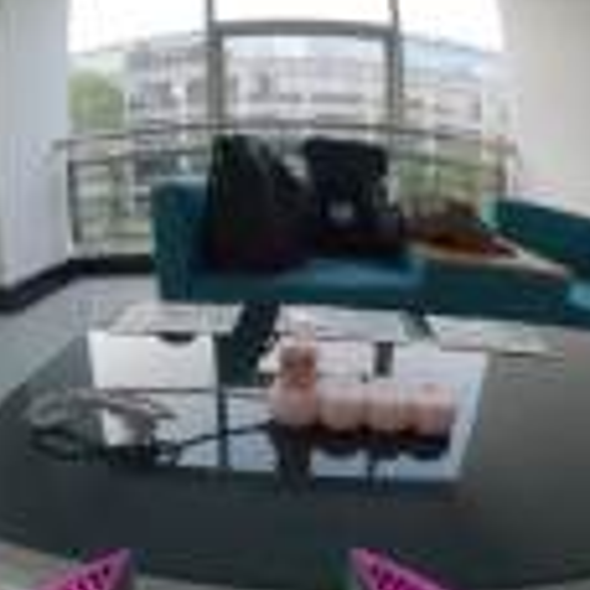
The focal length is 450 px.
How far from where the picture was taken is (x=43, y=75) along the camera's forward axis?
2650 mm

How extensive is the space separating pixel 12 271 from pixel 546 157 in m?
3.42

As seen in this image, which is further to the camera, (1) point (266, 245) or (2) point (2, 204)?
(2) point (2, 204)

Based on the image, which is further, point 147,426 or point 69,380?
point 69,380

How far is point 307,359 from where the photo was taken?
0.45m

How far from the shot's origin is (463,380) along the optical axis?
1.861ft

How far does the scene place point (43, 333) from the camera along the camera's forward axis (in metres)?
2.07

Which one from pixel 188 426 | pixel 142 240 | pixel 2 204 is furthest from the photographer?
pixel 142 240

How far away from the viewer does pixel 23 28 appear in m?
2.27

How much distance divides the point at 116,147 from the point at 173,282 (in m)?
2.45

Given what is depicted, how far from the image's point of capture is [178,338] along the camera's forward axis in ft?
2.22

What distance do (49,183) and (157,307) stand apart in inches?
106.63

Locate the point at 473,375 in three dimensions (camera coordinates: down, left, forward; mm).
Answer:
(100, -248, 584)

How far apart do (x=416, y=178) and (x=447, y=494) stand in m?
3.02

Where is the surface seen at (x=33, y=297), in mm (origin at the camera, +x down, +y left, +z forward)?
(-45, 1701, 2639)

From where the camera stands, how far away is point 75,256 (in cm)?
323.2

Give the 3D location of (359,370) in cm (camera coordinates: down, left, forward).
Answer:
(9.6, -8.6, 58.7)

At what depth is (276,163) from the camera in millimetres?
1470

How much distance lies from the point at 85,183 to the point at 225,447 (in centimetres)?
335.9

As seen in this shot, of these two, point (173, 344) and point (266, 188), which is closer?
point (173, 344)

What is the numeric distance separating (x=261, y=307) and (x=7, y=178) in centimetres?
246.2

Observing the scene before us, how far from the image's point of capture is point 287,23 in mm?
2936

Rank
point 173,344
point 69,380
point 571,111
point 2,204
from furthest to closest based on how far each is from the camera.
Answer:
point 2,204 → point 571,111 → point 173,344 → point 69,380
